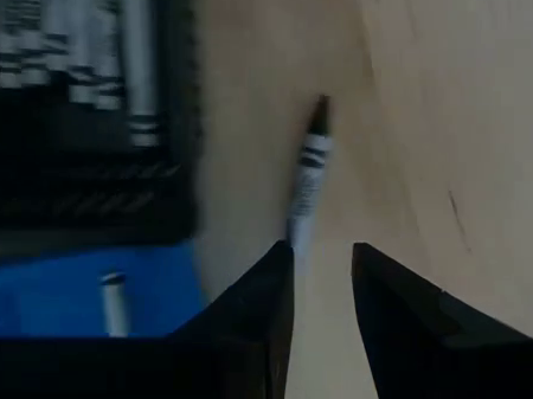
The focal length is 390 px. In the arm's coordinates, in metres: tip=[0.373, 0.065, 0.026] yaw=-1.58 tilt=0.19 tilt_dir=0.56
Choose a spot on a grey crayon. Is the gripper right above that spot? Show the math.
Grey crayon: pixel (308, 172)
Where the gripper would land: (326, 221)
Gap right in the image: about -0.006 m
Gap up in the image: about 0.018 m
Image right, in the arm's axes = (cos(yaw), sin(yaw)) = (cos(-1.58), sin(-1.58)) = (-0.009, -1.000)
Image up, in the arm's axes = (-sin(yaw), cos(yaw)) = (1.000, -0.009)
Move = gap right * image right + gap up * image up = -0.006 * (-0.009, -1.000) + 0.018 * (1.000, -0.009) = (0.018, 0.006) m
New position = tip + move = (0.373, 0.065) + (0.018, 0.006) = (0.391, 0.071) m
Distance to move = sqrt(0.018^2 + 0.006^2) = 0.019 m
Lined up (within 0.02 m)? 0.019 < 0.02, so yes
